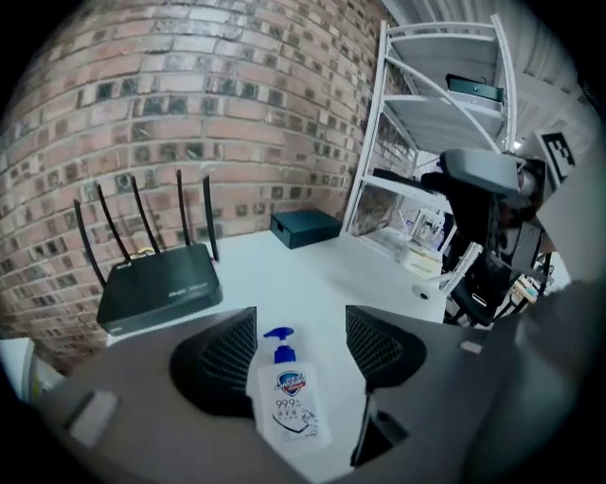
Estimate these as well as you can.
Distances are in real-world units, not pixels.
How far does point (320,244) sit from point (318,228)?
approx. 63 millimetres

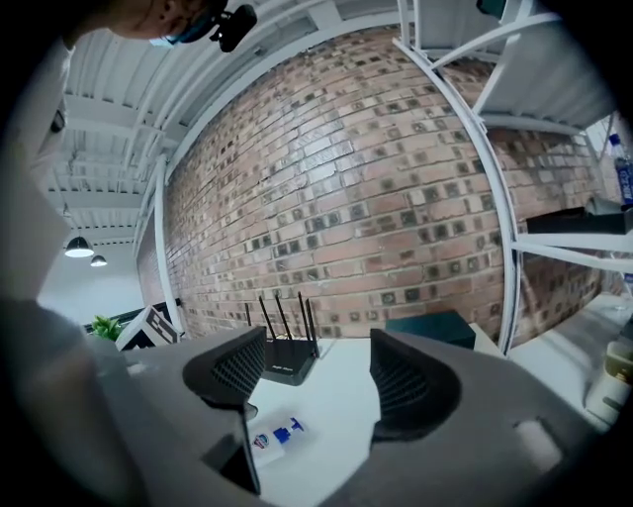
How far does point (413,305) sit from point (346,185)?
approx. 464 millimetres

